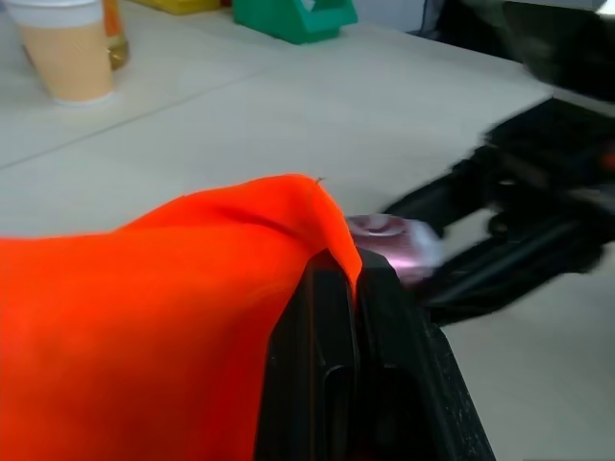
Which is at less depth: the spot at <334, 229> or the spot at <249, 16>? spot at <334, 229>
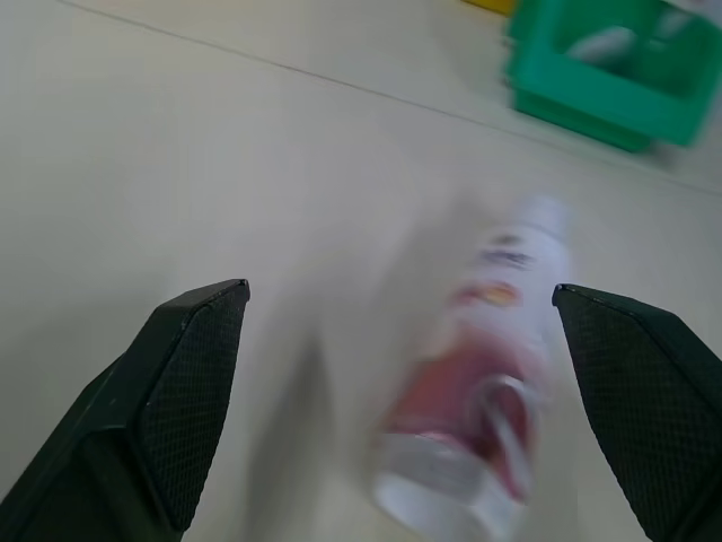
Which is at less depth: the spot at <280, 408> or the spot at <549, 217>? spot at <280, 408>
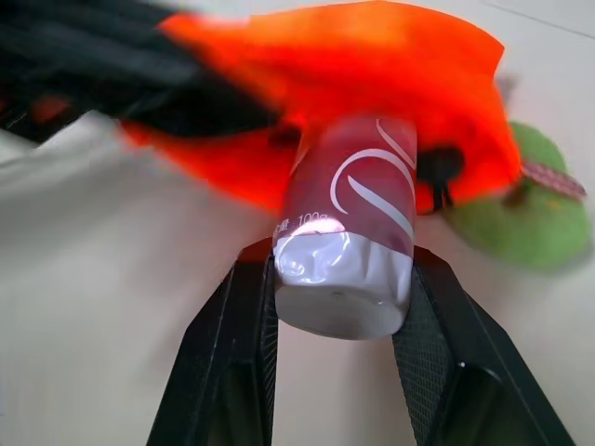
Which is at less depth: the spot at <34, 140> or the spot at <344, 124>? spot at <344, 124>
